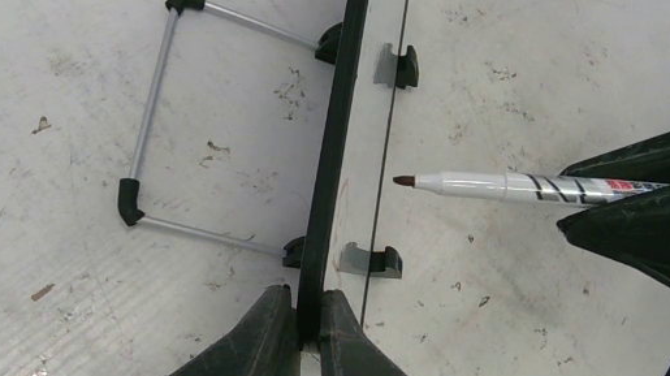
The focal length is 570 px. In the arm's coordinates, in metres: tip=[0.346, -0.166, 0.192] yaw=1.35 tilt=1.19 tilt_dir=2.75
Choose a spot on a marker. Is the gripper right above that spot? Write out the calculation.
Marker: at (511, 186)
Where the gripper would land: (195, 345)
Error right in the picture ≈ 0.066 m
Error up in the picture ≈ 0.040 m
Picture right, in the arm's axes = (cos(yaw), sin(yaw)) = (cos(1.35), sin(1.35)) = (0.219, 0.976)
Picture up, in the arm's axes = (-sin(yaw), cos(yaw)) = (-0.976, 0.219)
Move = error right * picture right + error up * picture up = 0.066 * (0.219, 0.976) + 0.040 * (-0.976, 0.219) = (-0.025, 0.073) m
Target = tip + move = (0.346, -0.166) + (-0.025, 0.073) = (0.321, -0.093) m
Distance to move = sqrt((-0.025)^2 + 0.073^2) = 0.077 m
Lined up (within 0.02 m)? 0.077 >= 0.02, so no
